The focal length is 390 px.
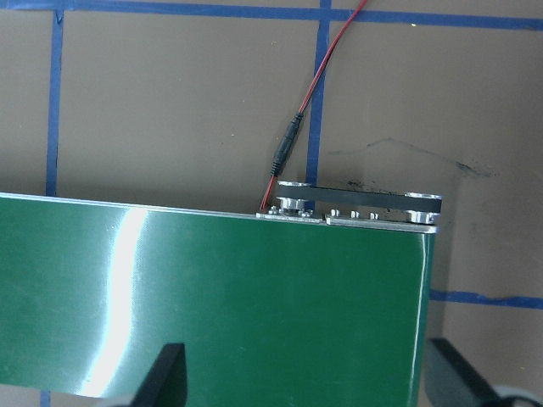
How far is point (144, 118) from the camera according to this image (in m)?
0.358

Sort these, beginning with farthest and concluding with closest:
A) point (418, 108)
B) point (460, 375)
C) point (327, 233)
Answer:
point (418, 108) > point (327, 233) > point (460, 375)

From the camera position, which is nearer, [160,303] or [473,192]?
[160,303]

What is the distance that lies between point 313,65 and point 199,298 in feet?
0.716

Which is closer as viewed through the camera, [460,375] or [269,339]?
[460,375]

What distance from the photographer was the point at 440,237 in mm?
345

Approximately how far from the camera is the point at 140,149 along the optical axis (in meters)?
0.360

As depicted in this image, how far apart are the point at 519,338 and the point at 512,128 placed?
0.185 metres

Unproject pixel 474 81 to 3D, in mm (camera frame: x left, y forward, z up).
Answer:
(-171, 335, 104)

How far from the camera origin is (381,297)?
11.16 inches

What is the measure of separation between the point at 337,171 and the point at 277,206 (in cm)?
6.2

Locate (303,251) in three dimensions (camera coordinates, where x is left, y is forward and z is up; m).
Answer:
(-0.021, 0.286, -0.035)

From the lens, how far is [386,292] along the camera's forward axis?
0.283m

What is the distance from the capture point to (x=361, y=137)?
0.345 metres

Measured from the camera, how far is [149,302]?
29.8 cm

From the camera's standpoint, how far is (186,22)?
0.349m

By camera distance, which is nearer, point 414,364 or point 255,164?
point 414,364

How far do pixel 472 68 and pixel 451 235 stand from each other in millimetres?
145

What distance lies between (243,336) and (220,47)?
0.245 metres

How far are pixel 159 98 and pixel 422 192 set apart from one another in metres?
0.249

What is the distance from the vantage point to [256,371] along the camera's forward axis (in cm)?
29.2

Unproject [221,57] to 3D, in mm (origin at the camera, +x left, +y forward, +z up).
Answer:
(48, 349, 130)

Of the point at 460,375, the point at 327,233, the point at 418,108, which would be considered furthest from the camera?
the point at 418,108
